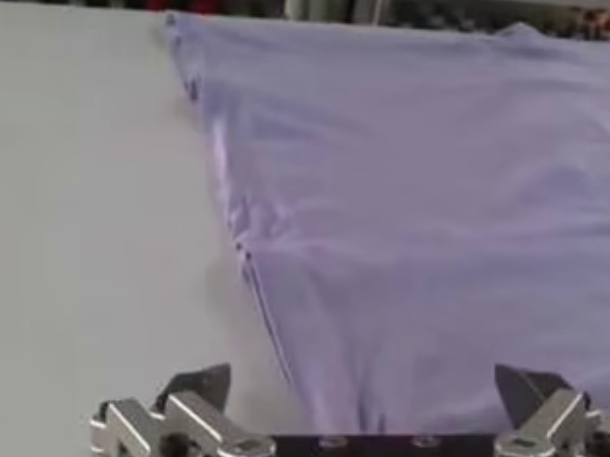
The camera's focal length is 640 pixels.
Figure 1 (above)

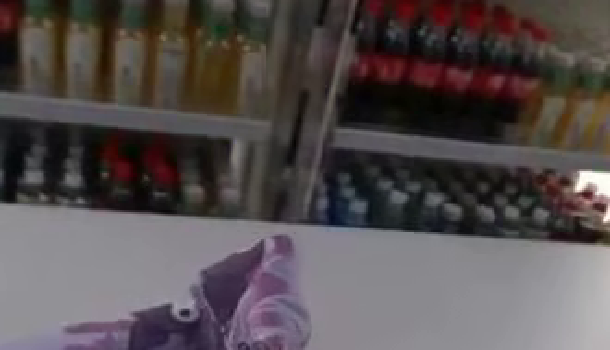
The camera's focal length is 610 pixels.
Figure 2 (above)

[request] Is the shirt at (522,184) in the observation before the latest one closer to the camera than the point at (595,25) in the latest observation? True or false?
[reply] true
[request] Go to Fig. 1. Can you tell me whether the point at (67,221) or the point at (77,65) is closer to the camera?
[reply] point at (67,221)
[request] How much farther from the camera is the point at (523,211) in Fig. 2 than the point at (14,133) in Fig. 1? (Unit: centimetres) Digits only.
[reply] 103.5
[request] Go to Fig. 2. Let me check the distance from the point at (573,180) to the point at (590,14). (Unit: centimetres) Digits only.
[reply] 43.2
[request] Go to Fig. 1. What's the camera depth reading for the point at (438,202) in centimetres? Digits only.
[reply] 37.0
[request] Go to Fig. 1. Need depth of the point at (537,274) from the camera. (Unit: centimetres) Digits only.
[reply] 32.5
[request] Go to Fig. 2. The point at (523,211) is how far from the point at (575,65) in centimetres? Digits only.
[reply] 32.6
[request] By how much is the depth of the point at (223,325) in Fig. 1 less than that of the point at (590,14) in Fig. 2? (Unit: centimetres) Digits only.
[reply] 138.1
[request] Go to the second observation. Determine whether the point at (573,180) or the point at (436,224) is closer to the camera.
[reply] point at (436,224)
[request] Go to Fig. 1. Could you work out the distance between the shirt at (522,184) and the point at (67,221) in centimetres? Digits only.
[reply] 26.8
